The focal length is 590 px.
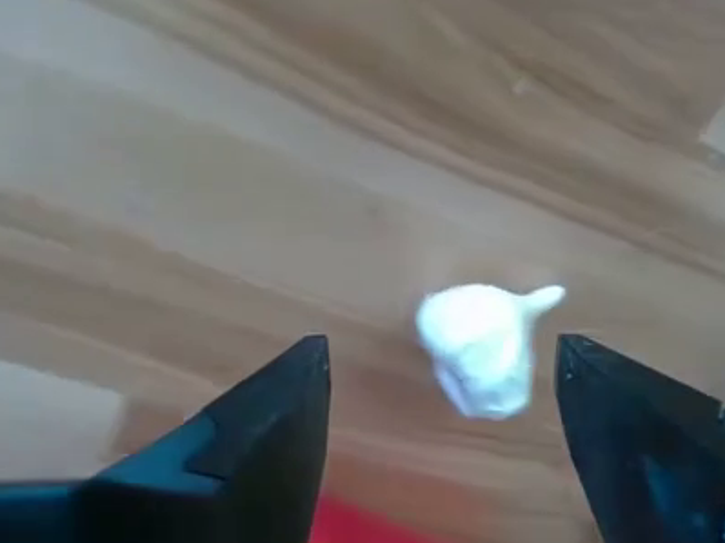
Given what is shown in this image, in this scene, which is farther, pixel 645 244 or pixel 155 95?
pixel 645 244

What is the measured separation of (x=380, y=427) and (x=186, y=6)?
5.14 inches

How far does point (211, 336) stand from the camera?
169 millimetres

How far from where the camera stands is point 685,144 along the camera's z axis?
0.142m

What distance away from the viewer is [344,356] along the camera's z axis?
17.3cm

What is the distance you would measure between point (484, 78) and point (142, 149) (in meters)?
0.082

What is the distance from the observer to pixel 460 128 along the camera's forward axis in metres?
0.139

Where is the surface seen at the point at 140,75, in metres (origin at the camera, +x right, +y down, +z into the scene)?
(-0.049, -0.044, 0.132)

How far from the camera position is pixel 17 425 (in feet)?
0.604

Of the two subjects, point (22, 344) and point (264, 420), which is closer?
point (264, 420)

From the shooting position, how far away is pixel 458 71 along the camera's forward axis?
13.2 cm

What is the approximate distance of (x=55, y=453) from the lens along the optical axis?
0.190m

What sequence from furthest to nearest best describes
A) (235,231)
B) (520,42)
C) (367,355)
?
1. (367,355)
2. (235,231)
3. (520,42)

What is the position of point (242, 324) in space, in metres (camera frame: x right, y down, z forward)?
(-0.033, 0.015, 0.167)

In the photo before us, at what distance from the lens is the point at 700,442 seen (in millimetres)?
64

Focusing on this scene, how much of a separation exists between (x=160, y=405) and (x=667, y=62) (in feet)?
0.546

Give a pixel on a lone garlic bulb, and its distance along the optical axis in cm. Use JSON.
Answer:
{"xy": [482, 347], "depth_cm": 15.5}

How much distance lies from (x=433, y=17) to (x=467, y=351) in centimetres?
8.3
